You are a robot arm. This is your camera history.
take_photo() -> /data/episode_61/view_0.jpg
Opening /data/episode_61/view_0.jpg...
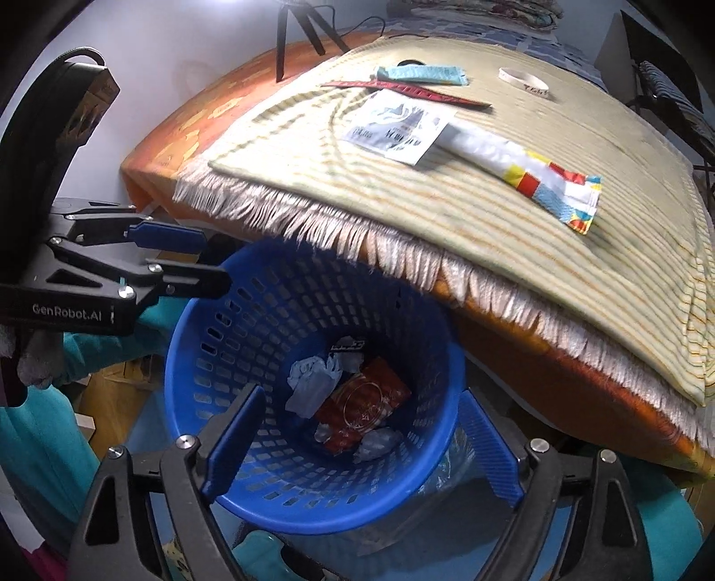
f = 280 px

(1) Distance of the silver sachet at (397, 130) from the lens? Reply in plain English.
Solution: The z-distance from the camera to the silver sachet at (397, 130) is 17.4 cm.
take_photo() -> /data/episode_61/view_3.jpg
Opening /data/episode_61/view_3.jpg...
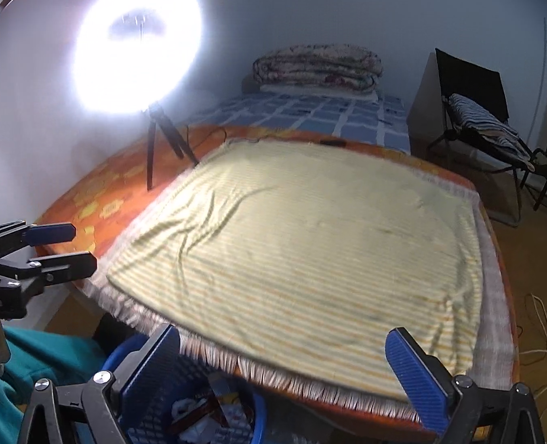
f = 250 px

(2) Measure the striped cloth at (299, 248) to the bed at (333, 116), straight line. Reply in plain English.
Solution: Going straight from the striped cloth at (299, 248) to the bed at (333, 116) covers 79.5 cm.
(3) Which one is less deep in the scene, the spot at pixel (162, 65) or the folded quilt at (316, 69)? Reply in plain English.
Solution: Of the spot at pixel (162, 65) and the folded quilt at (316, 69), the camera is closer to the spot at pixel (162, 65).
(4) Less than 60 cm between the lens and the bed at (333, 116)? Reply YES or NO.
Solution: NO.
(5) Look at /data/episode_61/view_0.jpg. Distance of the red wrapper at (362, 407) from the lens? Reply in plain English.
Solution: The range from the camera to the red wrapper at (362, 407) is 38.9 cm.
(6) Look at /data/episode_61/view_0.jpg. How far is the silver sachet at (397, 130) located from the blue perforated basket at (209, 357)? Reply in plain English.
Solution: The segment joining the silver sachet at (397, 130) and the blue perforated basket at (209, 357) has a length of 27.6 cm.
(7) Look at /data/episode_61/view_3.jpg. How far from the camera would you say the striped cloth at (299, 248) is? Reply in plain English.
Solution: Relative to the camera, the striped cloth at (299, 248) sits at a depth of 34.2 cm.
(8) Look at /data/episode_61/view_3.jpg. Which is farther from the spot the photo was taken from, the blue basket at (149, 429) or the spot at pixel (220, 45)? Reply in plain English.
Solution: Comparing how far the blue basket at (149, 429) and the spot at pixel (220, 45) are from the camera, the farther is the spot at pixel (220, 45).
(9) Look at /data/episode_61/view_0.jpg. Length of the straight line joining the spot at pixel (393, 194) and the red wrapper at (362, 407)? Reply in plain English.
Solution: The distance of the spot at pixel (393, 194) from the red wrapper at (362, 407) is about 31.4 cm.
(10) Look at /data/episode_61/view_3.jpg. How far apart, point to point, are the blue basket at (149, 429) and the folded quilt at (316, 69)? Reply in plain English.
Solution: A straight line from the blue basket at (149, 429) to the folded quilt at (316, 69) would be 161.0 cm long.
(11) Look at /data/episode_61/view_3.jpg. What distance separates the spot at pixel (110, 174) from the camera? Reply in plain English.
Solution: The z-distance from the camera to the spot at pixel (110, 174) is 65.1 cm.
